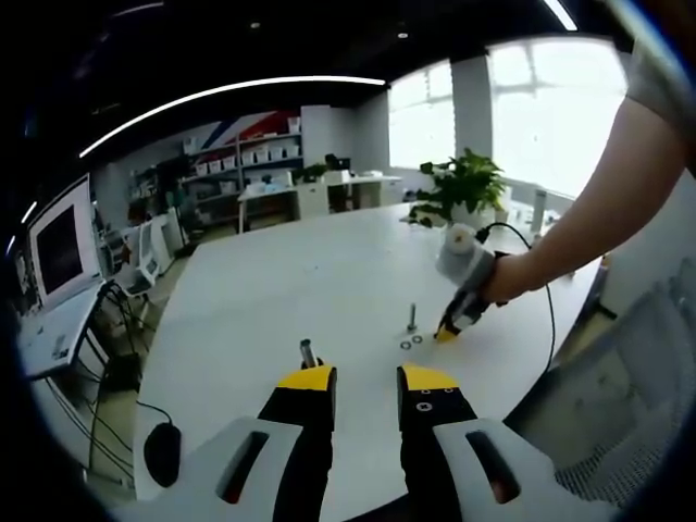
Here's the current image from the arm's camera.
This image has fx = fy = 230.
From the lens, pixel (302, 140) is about 486.1 cm away.
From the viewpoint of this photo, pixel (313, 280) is 60.1 cm away.
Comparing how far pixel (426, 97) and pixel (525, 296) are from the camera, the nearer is pixel (525, 296).
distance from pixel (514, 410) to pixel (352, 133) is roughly 625.4 cm
